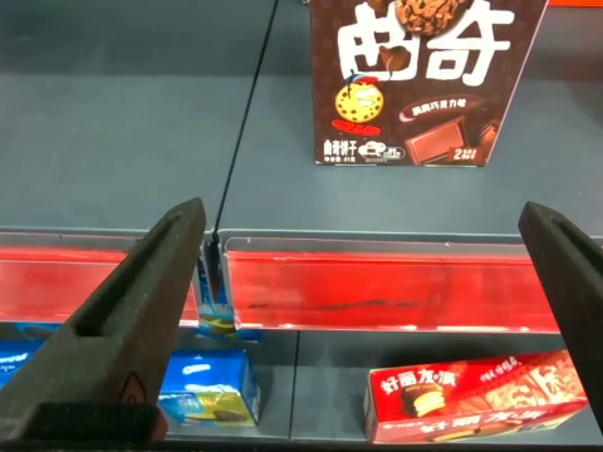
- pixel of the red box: x=476, y=389
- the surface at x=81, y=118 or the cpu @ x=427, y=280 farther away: No cpu in view
